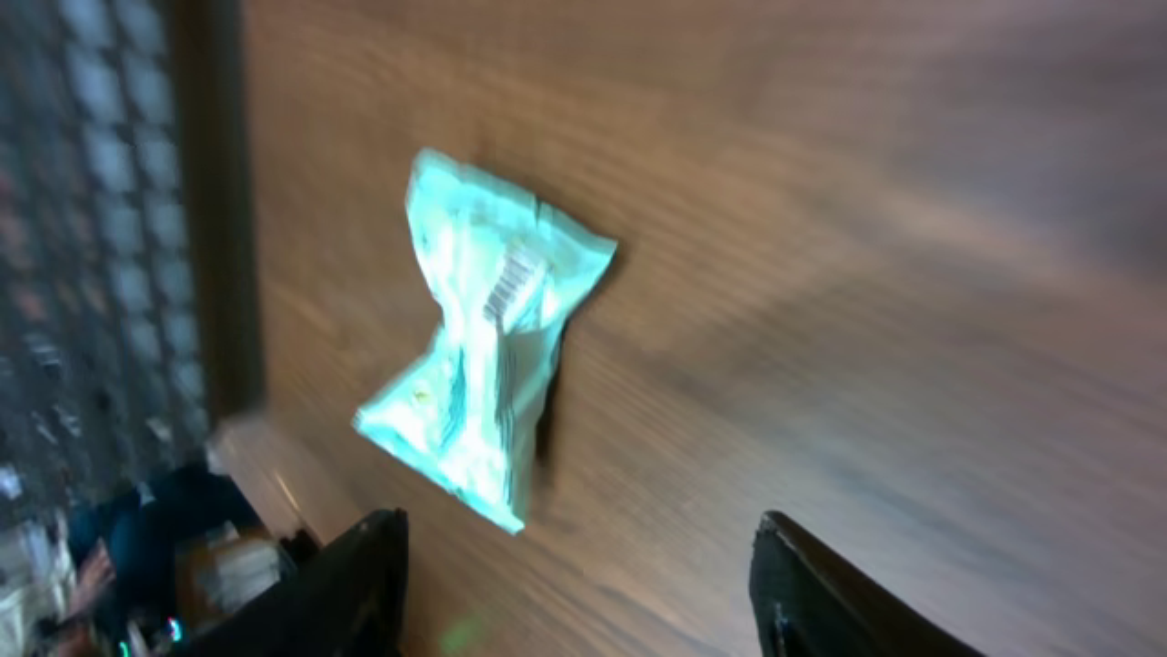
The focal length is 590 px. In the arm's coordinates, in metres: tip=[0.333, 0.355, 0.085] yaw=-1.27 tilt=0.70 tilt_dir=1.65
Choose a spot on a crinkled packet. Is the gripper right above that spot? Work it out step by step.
Crinkled packet: at (513, 261)
Going straight down, the gripper lands at: (798, 376)
Offset right in the picture ≈ -0.086 m
Offset up in the picture ≈ 0.026 m
Picture right, in the arm's axes = (cos(yaw), sin(yaw)) = (cos(-1.27), sin(-1.27)) = (0.296, -0.955)
Picture up, in the arm's axes = (-sin(yaw), cos(yaw)) = (0.955, 0.296)
Move = offset right · picture right + offset up · picture up = -0.086 · (0.296, -0.955) + 0.026 · (0.955, 0.296) = (-0.001, 0.090) m
Goal = tip + move = (0.333, 0.355) + (-0.001, 0.090) = (0.332, 0.445) m
Distance to move = √((-0.001)² + 0.090²) = 0.090 m
Lined up (within 0.02 m)? 0.090 ≥ 0.02, so no
